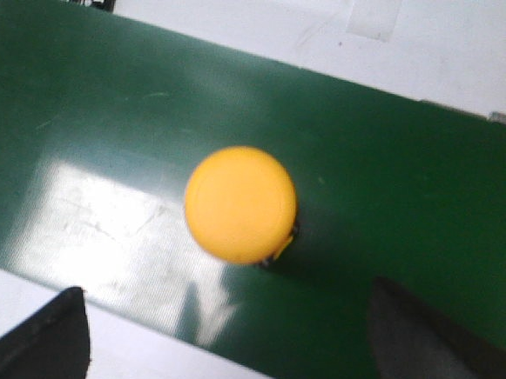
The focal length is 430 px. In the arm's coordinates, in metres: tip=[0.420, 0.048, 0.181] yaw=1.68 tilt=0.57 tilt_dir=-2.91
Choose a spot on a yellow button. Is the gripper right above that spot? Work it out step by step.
Yellow button: at (239, 195)
Spot straight below the gripper: (250, 302)
Error right in the image ≈ 0.002 m
Error up in the image ≈ 0.035 m
Image right, in the arm's axes = (cos(yaw), sin(yaw)) = (cos(1.68), sin(1.68)) = (-0.109, 0.994)
Image up, in the arm's axes = (-sin(yaw), cos(yaw)) = (-0.994, -0.109)
Move = error right × image right + error up × image up = 0.002 × (-0.109, 0.994) + 0.035 × (-0.994, -0.109) = (-0.035, -0.002) m
Target = tip + move = (0.420, 0.048) + (-0.035, -0.002) = (0.385, 0.046) m
Distance to move = √((-0.035)² + (-0.002)²) = 0.035 m
Lined up (within 0.02 m)? 0.035 ≥ 0.02, so no
